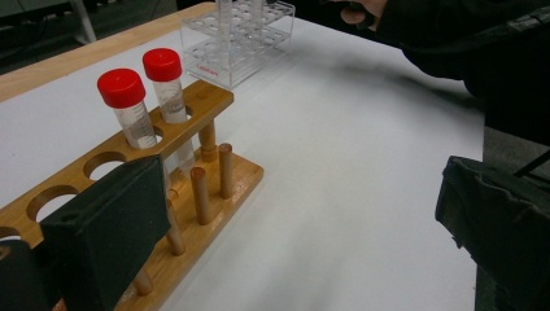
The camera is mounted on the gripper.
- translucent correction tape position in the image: Can't see any translucent correction tape.
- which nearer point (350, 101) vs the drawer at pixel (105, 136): Not in frame.
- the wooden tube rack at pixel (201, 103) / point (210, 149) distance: 2.2 inches.
